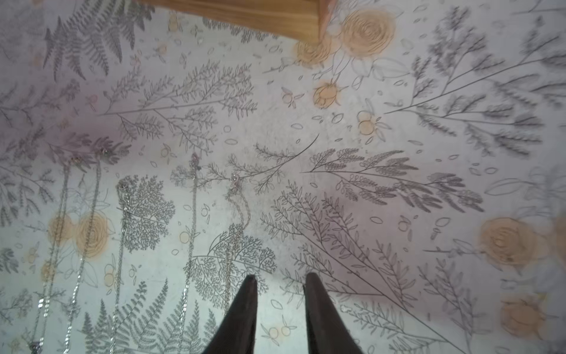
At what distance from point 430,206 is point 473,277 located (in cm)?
4.8

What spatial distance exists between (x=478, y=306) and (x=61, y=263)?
0.306m

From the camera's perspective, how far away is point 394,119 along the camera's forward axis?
14.3cm

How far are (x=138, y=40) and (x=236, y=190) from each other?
15.5 centimetres

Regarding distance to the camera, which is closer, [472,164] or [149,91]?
[472,164]

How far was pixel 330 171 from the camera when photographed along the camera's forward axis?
14.5 centimetres

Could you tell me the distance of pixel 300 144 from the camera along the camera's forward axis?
0.149 metres

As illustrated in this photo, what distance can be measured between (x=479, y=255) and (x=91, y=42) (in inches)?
13.62

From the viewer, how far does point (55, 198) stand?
6.63 inches

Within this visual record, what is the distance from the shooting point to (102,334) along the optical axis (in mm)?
152

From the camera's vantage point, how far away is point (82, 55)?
181 millimetres

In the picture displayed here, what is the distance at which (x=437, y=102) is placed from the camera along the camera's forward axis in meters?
0.141

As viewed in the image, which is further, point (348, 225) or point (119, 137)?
point (119, 137)

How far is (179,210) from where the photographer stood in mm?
155

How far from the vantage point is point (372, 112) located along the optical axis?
0.145 meters

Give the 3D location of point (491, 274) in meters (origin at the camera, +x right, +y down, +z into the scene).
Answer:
(0.136, 0.060, 0.126)

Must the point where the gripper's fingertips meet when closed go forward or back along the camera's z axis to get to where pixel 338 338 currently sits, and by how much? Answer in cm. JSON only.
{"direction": "back", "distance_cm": 3.5}

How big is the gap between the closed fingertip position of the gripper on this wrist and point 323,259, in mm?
54

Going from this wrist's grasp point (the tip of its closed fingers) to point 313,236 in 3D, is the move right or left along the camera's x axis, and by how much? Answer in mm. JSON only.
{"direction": "right", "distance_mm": 24}

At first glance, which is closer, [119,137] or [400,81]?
[400,81]

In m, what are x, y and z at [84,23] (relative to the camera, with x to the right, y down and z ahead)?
(-0.181, -0.130, 0.184)

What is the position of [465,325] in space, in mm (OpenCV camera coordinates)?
(118, 90, 125)

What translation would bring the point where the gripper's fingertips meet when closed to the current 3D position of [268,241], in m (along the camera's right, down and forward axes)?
(-0.008, -0.004, 0.050)

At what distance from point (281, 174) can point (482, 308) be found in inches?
5.93

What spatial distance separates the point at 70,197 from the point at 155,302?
0.111m
